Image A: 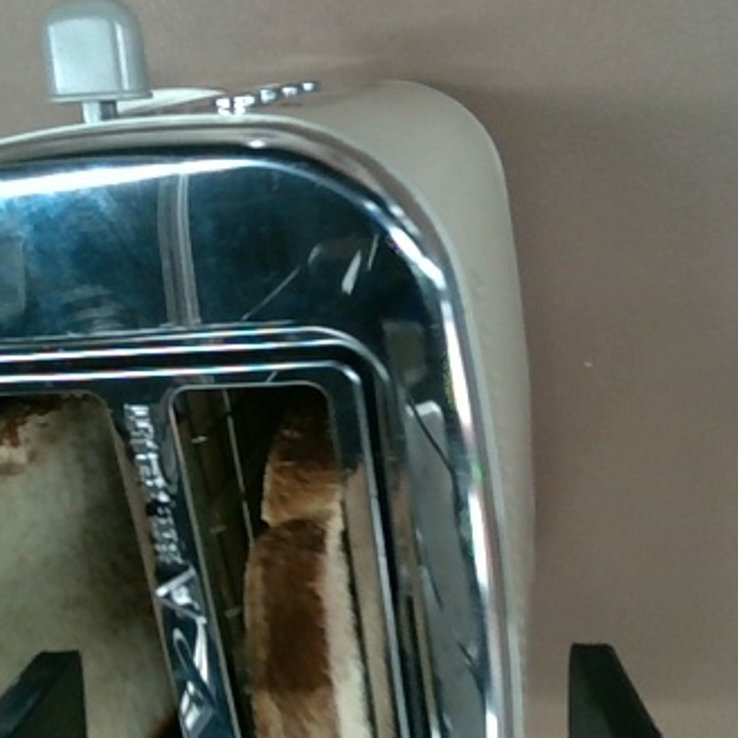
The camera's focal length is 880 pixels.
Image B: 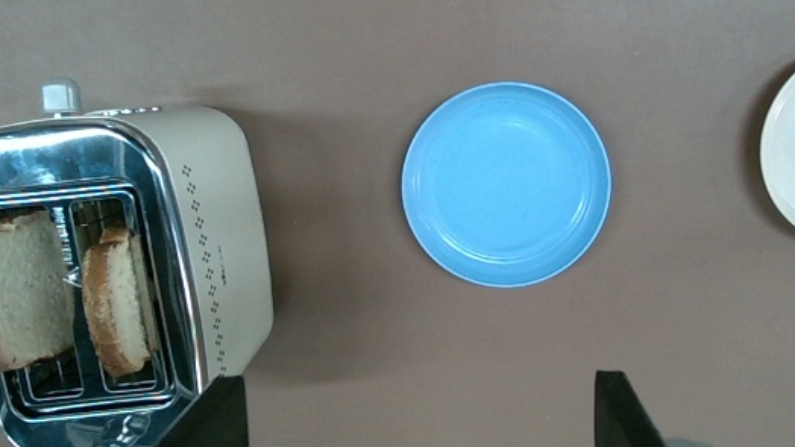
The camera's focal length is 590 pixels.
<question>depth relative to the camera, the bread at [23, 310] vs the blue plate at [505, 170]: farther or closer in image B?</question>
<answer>closer</answer>
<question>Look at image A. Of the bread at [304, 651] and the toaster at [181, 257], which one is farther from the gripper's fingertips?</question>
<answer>toaster</answer>
